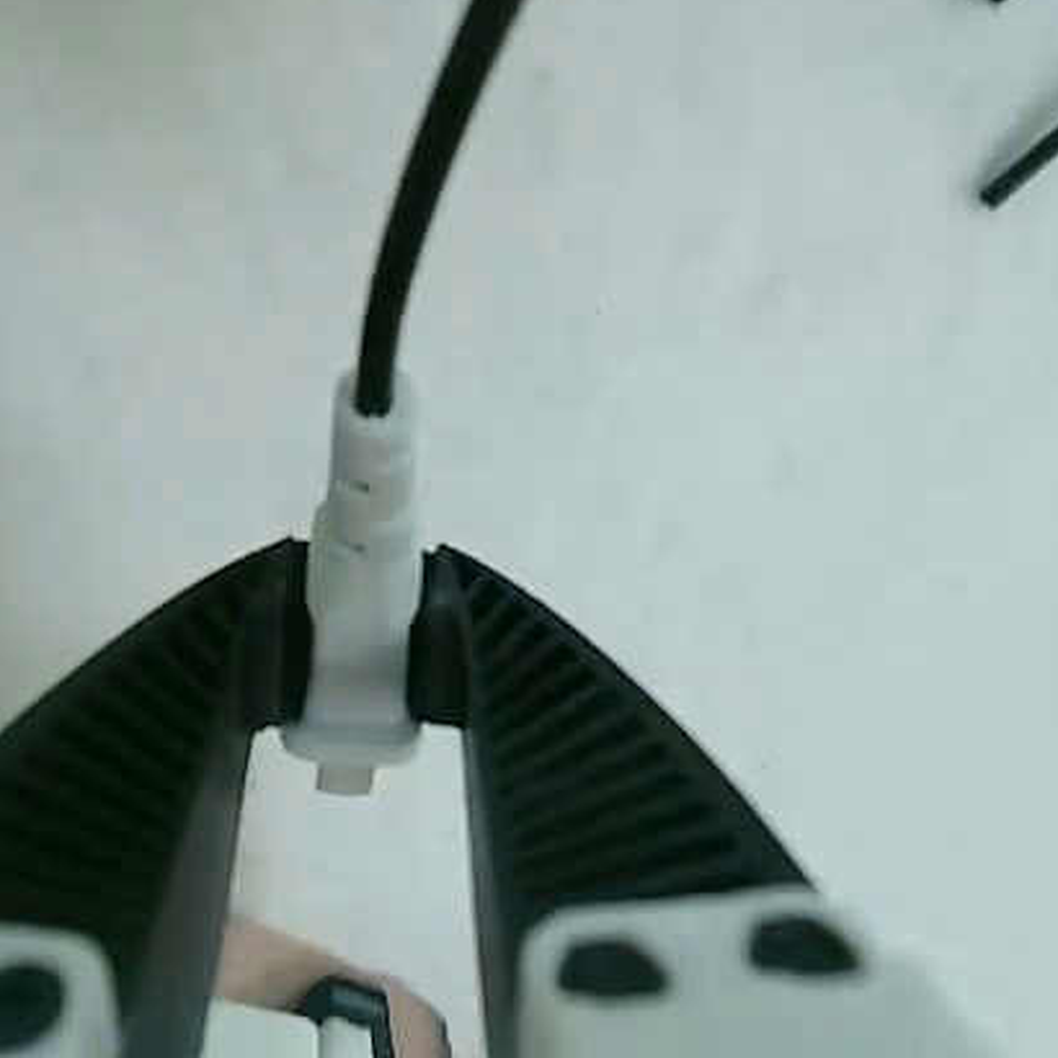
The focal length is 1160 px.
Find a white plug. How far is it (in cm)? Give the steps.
Location: (357, 728)
Endpoints: (307, 576), (419, 593)
Span in the image = √((419 − 307)² + (593 − 576)²) = 113 px
Actual span ≈ 1.2 cm
Depth = focal length × actual span / span in the image = 1160 × 1.2 / 113 = 12.3 cm
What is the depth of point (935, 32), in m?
0.191
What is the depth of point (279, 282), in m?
0.203
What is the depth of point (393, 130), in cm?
19.4
